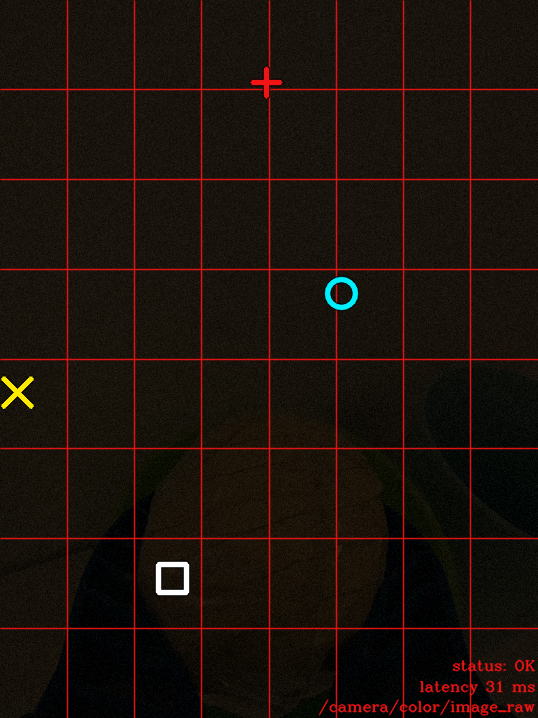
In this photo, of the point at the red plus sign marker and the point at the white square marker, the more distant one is the point at the red plus sign marker.
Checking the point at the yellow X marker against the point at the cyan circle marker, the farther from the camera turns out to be the point at the cyan circle marker.
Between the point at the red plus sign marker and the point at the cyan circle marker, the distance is 16.3 cm.
